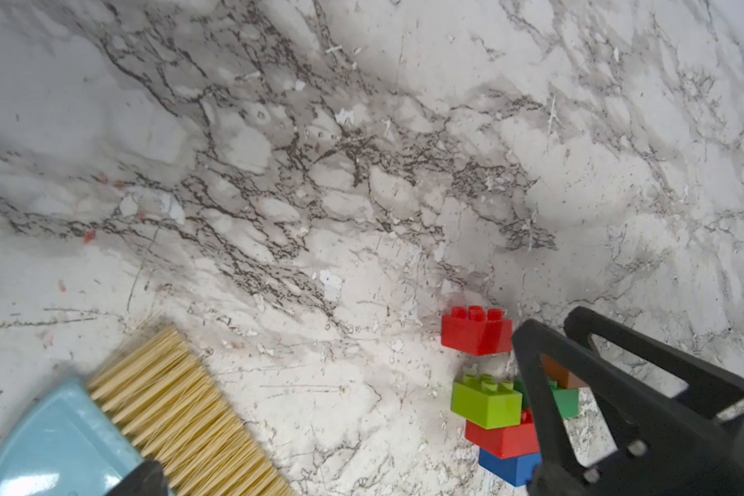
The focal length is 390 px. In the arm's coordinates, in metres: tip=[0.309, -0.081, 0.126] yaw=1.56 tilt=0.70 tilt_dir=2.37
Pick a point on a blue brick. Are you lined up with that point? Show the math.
Blue brick: at (509, 465)
Spot straight below the gripper: (230, 368)
Error right in the image ≈ 0.175 m
Error up in the image ≈ -0.075 m
Image right, in the arm's axes = (cos(yaw), sin(yaw)) = (cos(1.56), sin(1.56)) = (0.011, 1.000)
Image up, in the arm's axes = (-sin(yaw), cos(yaw)) = (-1.000, 0.011)
Move = error right · image right + error up · image up = 0.175 · (0.011, 1.000) + (-0.075) · (-1.000, 0.011) = (0.077, 0.174) m
New position = tip + move = (0.309, -0.081) + (0.077, 0.174) = (0.386, 0.093) m
Length of the move = √(0.077² + 0.174²) = 0.190 m
Lined up (within 0.02 m)? 0.190 ≥ 0.02, so no
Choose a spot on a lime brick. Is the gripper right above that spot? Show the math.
Lime brick: at (485, 402)
Spot straight below the gripper: (230, 368)
Error right in the image ≈ 0.147 m
Error up in the image ≈ -0.030 m
Image right, in the arm's axes = (cos(yaw), sin(yaw)) = (cos(1.56), sin(1.56)) = (0.011, 1.000)
Image up, in the arm's axes = (-sin(yaw), cos(yaw)) = (-1.000, 0.011)
Move = error right · image right + error up · image up = 0.147 · (0.011, 1.000) + (-0.030) · (-1.000, 0.011) = (0.032, 0.147) m
New position = tip + move = (0.309, -0.081) + (0.032, 0.147) = (0.341, 0.066) m
Length of the move = √(0.032² + 0.147²) = 0.150 m
Lined up (within 0.02 m)? 0.150 ≥ 0.02, so no
